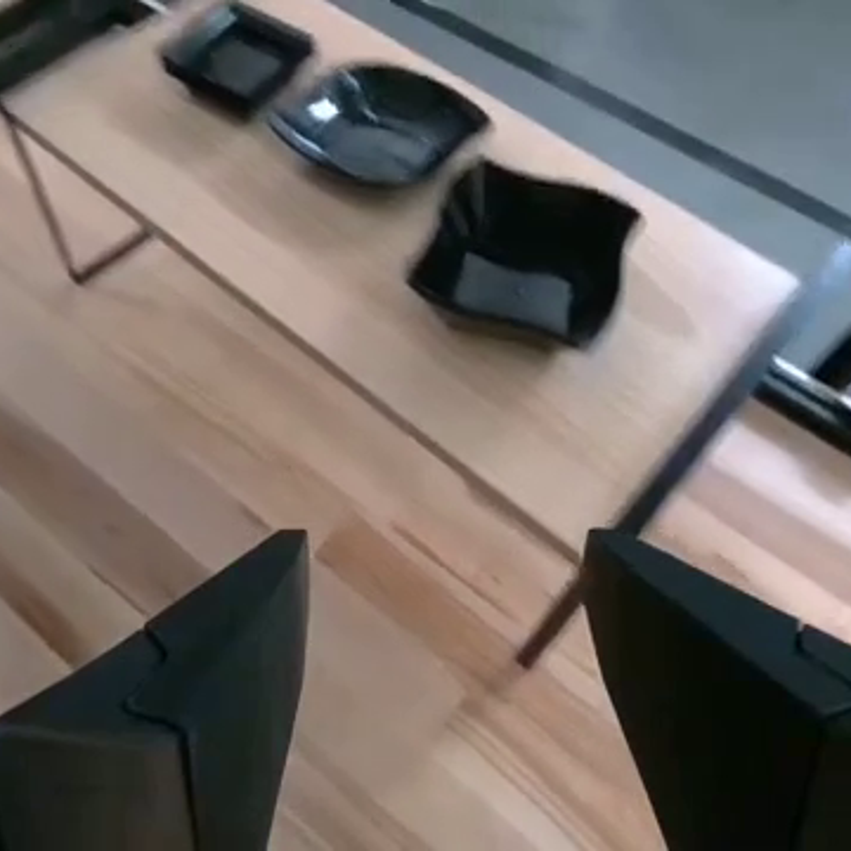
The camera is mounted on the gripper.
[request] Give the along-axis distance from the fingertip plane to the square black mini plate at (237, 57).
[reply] 0.372 m
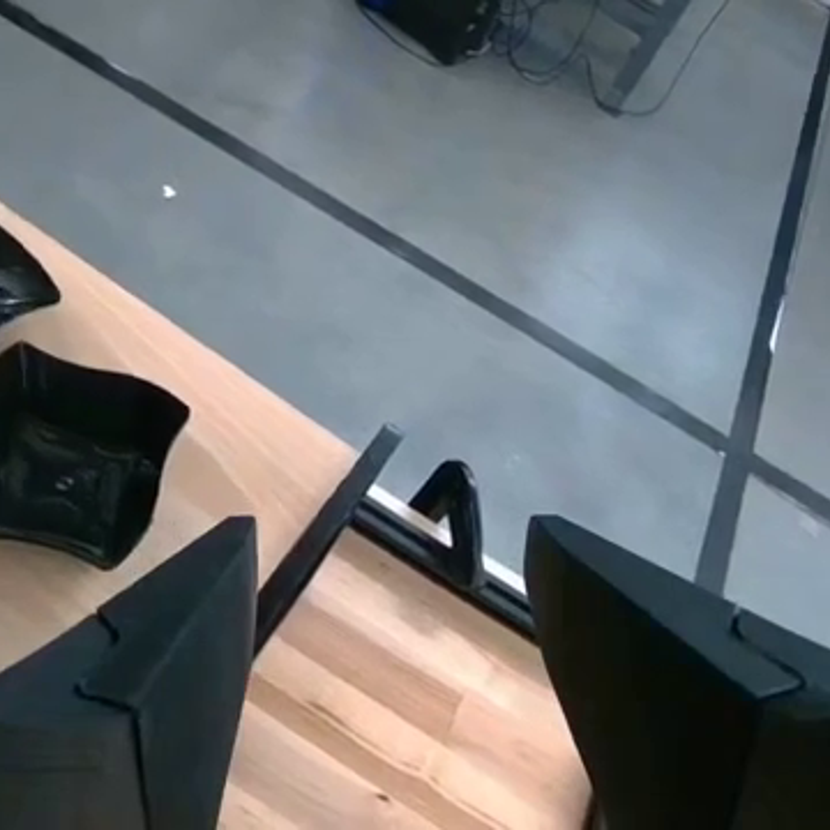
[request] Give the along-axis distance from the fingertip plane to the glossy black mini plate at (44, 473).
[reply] 0.204 m
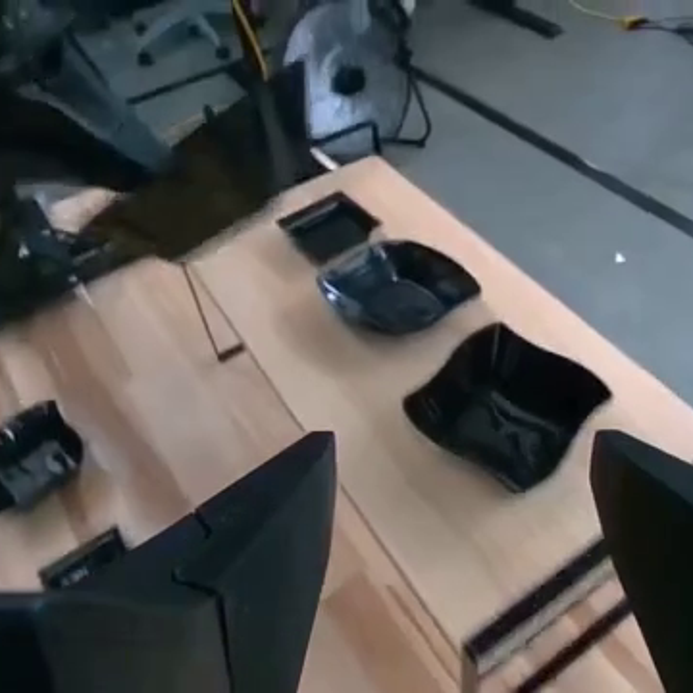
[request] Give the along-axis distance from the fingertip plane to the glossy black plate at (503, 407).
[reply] 0.233 m
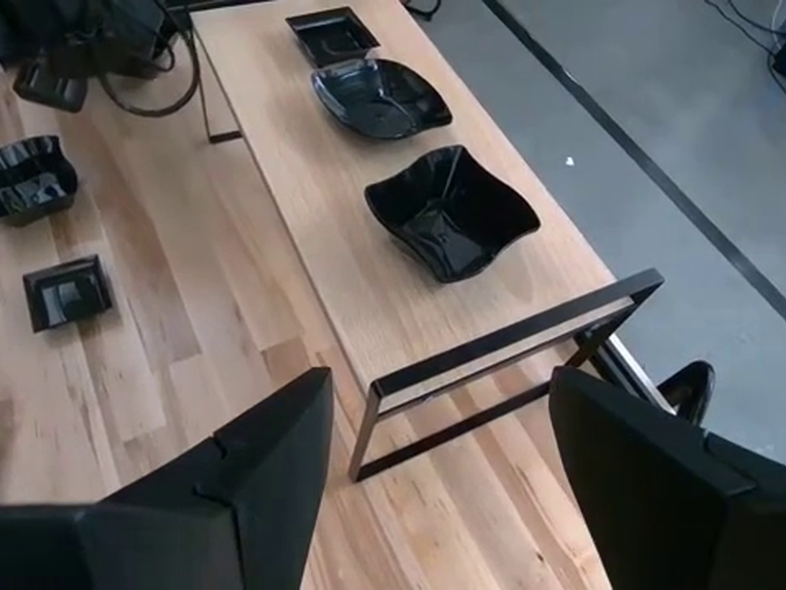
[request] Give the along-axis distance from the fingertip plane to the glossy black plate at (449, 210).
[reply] 0.266 m
